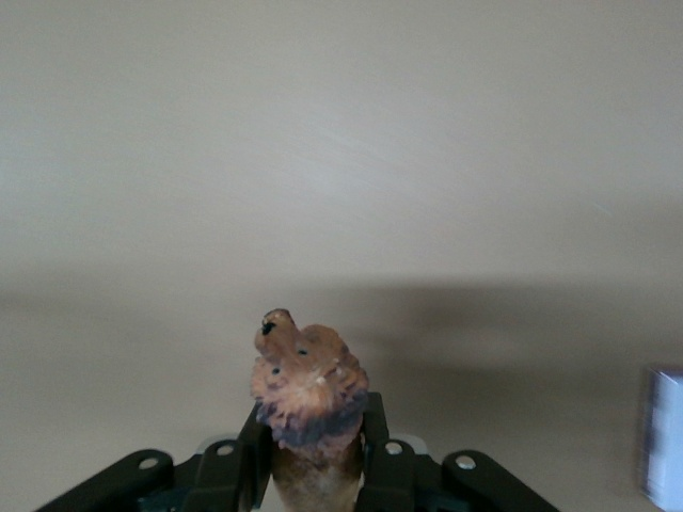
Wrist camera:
Input: Estimate the distance between the camera and pixel (415, 376). [inches]
Output: Roughly 10.8 inches.
Input: What's the camera's distance to pixel (44, 102) in inches?
Output: 11.2 inches or so.
Input: What's the depth to pixel (180, 77) in inches?
Output: About 10.7 inches.
Input: Work out how far pixel (139, 188) is from the camera's viewpoint. [inches]
Output: It's about 11.1 inches away.
Input: What's the range from the camera to pixel (233, 78) in inches?
Output: Somewhere near 10.6 inches.
Input: What's the depth of pixel (667, 403) in this frame in inches?
Output: The camera is 10.0 inches from pixel (667, 403).
